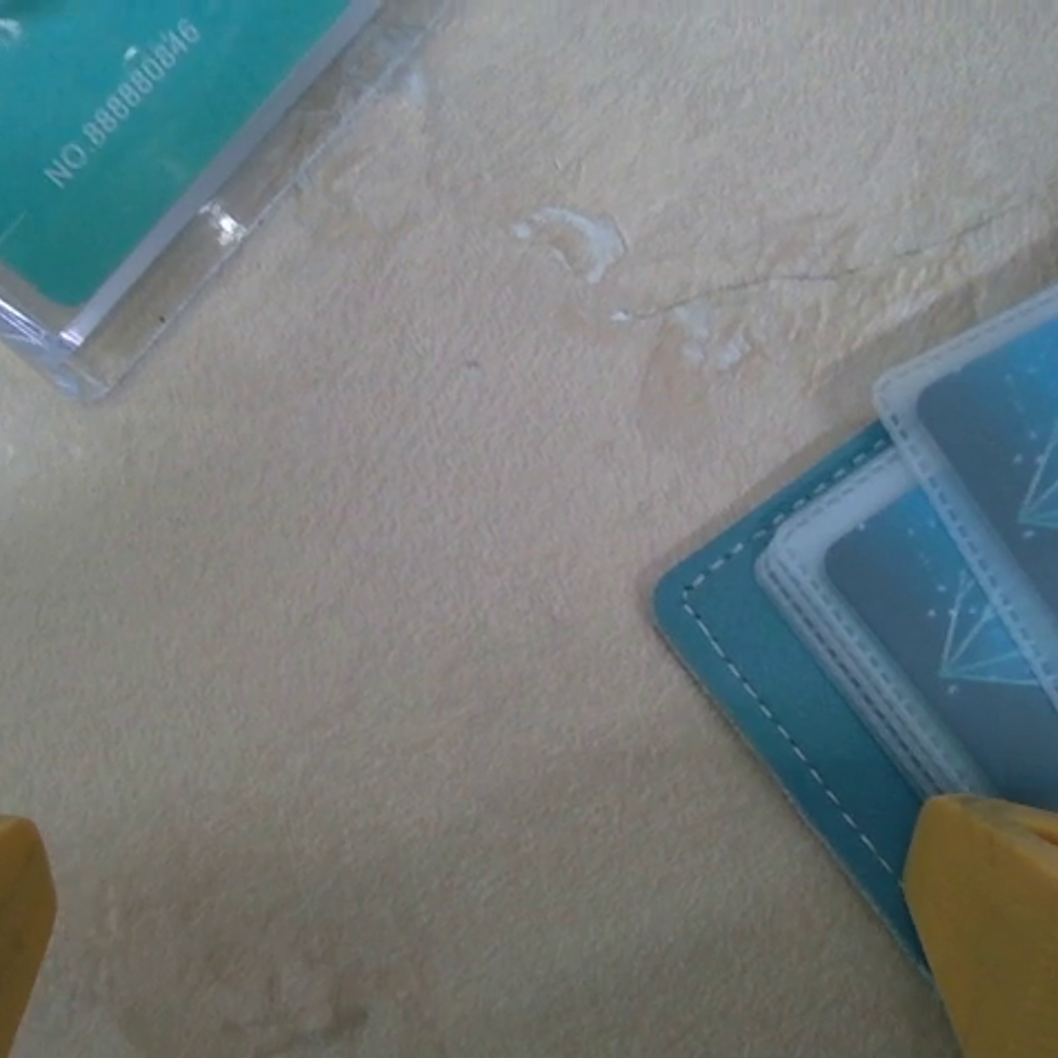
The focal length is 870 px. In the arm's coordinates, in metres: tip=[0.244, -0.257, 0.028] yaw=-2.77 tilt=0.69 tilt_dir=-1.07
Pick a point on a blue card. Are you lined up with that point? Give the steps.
Blue card: at (1036, 427)
Going straight down, the gripper lands at: (480, 830)
Gap right in the picture ≈ 0.064 m
Gap up in the picture ≈ 0.045 m
Picture right, in the arm's axes = (cos(yaw), sin(yaw)) = (cos(-2.77), sin(-2.77)) = (-0.932, -0.363)
Picture up, in the arm's axes = (-sin(yaw), cos(yaw)) = (0.363, -0.932)
Move = gap right × picture right + gap up × picture up = 0.064 × (-0.932, -0.363) + 0.045 × (0.363, -0.932) = (-0.043, -0.065) m
New position = tip + move = (0.244, -0.257) + (-0.043, -0.065) = (0.201, -0.322) m
Length of the move = √((-0.043)² + (-0.065)²) = 0.078 m
Lined up (within 0.02 m)? 0.078 ≥ 0.02, so no
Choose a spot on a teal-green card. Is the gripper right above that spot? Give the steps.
Teal-green card: at (63, 127)
Going straight down, the gripper lands at: (480, 830)
Gap right in the picture ≈ -0.050 m
Gap up in the picture ≈ 0.085 m
Picture right, in the arm's axes = (cos(yaw), sin(yaw)) = (cos(-2.77), sin(-2.77)) = (-0.932, -0.363)
Picture up, in the arm's axes = (-sin(yaw), cos(yaw)) = (0.363, -0.932)
Move = gap right × picture right + gap up × picture up = -0.050 × (-0.932, -0.363) + 0.085 × (0.363, -0.932) = (0.077, -0.061) m
New position = tip + move = (0.244, -0.257) + (0.077, -0.061) = (0.321, -0.318) m
Length of the move = √(0.077² + (-0.061)²) = 0.098 m
Lined up (within 0.02 m)? 0.098 ≥ 0.02, so no
